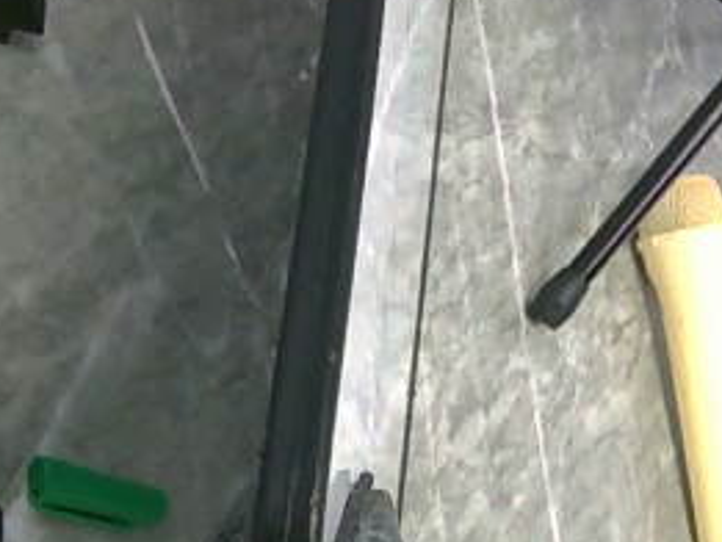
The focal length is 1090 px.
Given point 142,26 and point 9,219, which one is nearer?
point 9,219

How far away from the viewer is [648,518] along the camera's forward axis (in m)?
0.528

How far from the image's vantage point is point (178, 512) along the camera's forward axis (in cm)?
32.2

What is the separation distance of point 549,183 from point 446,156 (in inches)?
3.07

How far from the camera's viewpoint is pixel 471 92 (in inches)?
19.59

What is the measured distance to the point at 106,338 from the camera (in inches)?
12.59

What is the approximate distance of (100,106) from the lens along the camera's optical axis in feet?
1.118

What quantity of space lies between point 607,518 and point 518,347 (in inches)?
3.79

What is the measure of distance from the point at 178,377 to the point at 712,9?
54.3cm

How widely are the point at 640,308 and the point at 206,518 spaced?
0.315 metres

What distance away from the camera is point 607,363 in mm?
532

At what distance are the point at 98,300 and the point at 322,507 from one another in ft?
0.732

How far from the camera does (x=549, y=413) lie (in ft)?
1.582

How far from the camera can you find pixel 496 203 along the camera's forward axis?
0.492 metres

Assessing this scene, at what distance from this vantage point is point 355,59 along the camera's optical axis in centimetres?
11.9

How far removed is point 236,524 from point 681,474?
48.3 cm

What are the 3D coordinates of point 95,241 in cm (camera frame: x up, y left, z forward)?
(0.8, 7.9, 32.5)

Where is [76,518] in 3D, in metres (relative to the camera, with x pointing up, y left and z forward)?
(-0.069, 0.080, 0.296)

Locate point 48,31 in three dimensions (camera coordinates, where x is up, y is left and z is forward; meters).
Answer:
(0.071, 0.094, 0.333)
